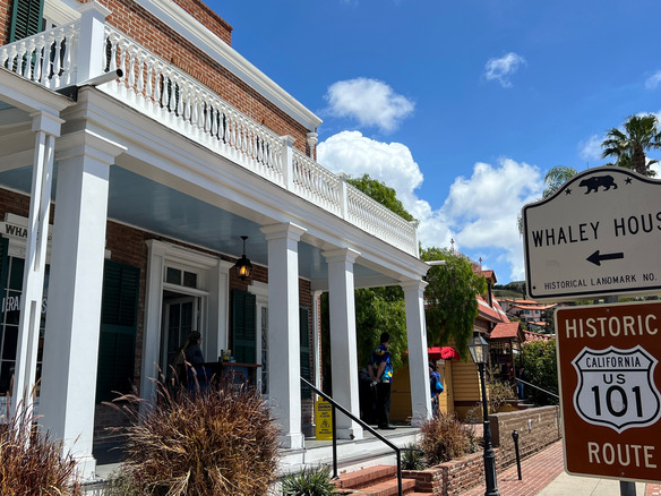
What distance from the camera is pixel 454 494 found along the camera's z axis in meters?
9.94

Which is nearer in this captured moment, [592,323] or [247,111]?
[592,323]

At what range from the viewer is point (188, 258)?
11291 millimetres

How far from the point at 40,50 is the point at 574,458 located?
20.7ft

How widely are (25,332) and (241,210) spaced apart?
4024 millimetres

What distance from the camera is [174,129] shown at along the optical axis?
7.20m

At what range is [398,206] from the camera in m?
21.4

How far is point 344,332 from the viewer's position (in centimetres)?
1071

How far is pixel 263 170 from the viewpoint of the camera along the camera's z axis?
9.10m

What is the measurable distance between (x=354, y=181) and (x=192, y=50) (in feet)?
33.5

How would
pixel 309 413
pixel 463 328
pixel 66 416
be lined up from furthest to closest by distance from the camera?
1. pixel 463 328
2. pixel 309 413
3. pixel 66 416

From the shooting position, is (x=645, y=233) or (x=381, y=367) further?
(x=381, y=367)

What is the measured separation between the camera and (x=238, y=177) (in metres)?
8.24

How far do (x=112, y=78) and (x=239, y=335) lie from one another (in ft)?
23.9

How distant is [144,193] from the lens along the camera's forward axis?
8.27 meters

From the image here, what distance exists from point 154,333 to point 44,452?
6.33 m

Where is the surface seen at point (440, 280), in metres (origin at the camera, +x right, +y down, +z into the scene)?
(4.06, 1.19, 22.65)

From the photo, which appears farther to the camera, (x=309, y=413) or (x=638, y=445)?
(x=309, y=413)

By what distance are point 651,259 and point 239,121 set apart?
699 cm

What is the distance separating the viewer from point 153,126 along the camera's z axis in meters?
6.71

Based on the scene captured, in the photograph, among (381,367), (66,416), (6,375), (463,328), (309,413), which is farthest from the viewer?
(463,328)

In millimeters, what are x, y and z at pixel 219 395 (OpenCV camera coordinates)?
(-1054, 1393, 5651)

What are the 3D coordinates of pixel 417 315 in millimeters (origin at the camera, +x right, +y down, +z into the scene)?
(1934, 1515, 13739)
